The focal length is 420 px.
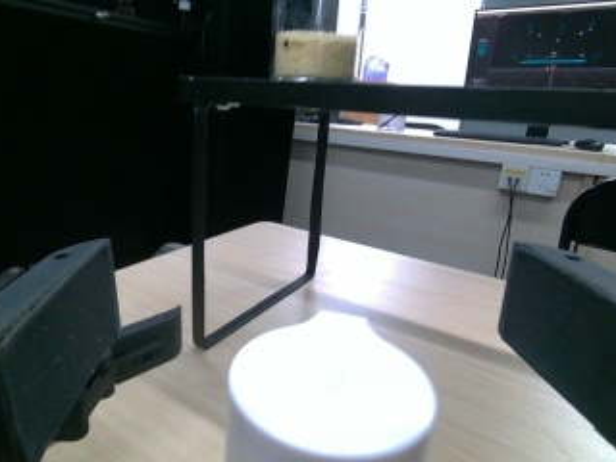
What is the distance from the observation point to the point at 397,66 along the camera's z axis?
4518 millimetres

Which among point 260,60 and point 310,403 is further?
point 260,60

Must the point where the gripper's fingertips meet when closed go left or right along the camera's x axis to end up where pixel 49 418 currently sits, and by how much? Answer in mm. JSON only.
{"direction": "left", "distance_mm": 40}

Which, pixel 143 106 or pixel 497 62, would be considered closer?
pixel 143 106

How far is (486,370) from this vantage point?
36.1cm

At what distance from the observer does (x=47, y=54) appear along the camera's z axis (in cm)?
108.7

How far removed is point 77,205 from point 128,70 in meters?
0.47

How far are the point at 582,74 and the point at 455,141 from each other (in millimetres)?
549

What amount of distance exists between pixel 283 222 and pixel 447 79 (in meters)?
3.15

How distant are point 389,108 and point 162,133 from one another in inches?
56.09

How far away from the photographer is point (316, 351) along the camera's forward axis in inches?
5.32

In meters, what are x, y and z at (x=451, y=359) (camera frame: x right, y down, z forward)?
(0.122, 0.110, 0.372)

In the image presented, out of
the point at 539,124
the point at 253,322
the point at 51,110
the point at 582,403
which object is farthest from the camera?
the point at 51,110

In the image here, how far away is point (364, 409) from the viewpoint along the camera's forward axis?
0.366 feet

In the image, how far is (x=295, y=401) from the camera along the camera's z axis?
0.367 ft

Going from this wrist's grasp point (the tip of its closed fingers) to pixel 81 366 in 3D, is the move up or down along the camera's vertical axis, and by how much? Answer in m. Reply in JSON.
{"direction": "down", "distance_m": 0.020}

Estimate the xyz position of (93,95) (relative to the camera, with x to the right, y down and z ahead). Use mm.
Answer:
(-665, -421, 1234)

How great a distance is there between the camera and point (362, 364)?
5.16 inches

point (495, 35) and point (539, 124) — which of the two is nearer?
point (539, 124)

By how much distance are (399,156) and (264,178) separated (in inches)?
20.52

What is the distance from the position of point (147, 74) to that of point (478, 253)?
4.351ft

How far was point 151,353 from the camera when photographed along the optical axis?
18.3 centimetres

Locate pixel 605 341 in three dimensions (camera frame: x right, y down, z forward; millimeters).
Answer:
(50, 19, 76)

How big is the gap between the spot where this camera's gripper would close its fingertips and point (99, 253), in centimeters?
5.1

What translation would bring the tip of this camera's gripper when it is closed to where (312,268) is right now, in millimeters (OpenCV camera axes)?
(6, 39, 399)

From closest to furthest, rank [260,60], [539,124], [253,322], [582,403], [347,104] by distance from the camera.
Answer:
[582,403], [539,124], [347,104], [253,322], [260,60]

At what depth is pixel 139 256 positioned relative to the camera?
1.54 meters
